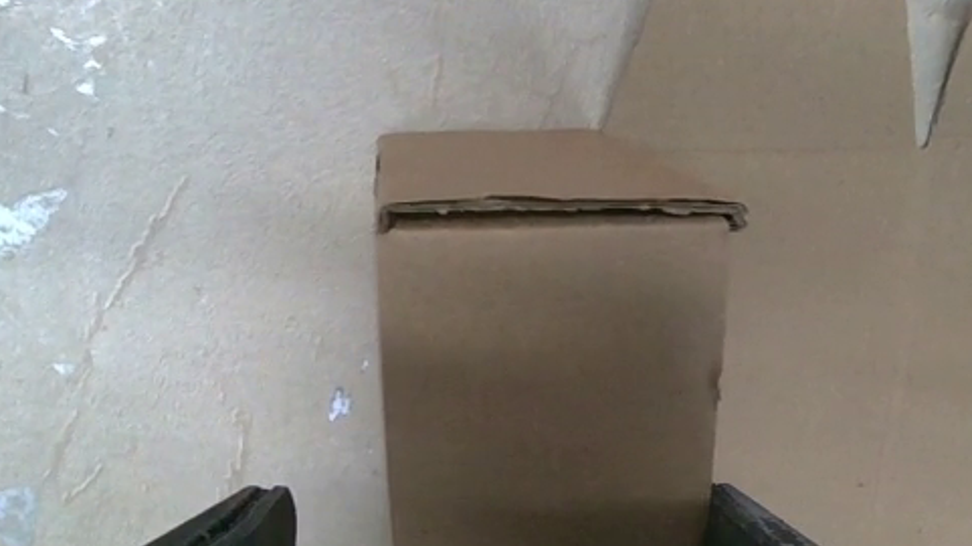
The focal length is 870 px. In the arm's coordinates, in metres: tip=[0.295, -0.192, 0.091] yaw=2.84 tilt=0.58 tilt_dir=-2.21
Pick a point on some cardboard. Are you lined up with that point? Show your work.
Cardboard: at (550, 247)
Spot straight below the gripper: (491, 504)
Offset right in the image ≈ 0.005 m
Offset up in the image ≈ 0.047 m
Image right, in the arm's axes = (cos(yaw), sin(yaw)) = (cos(2.84), sin(2.84)) = (-0.955, 0.297)
Image up, in the arm's axes = (-sin(yaw), cos(yaw)) = (-0.297, -0.955)
Move = offset right × image right + offset up × image up = 0.005 × (-0.955, 0.297) + 0.047 × (-0.297, -0.955) = (-0.019, -0.043) m
Goal = tip + move = (0.295, -0.192) + (-0.019, -0.043) = (0.276, -0.235) m
Length of the move = √((-0.019)² + (-0.043)²) = 0.047 m
Lined up (within 0.02 m)? 0.047 ≥ 0.02, so no
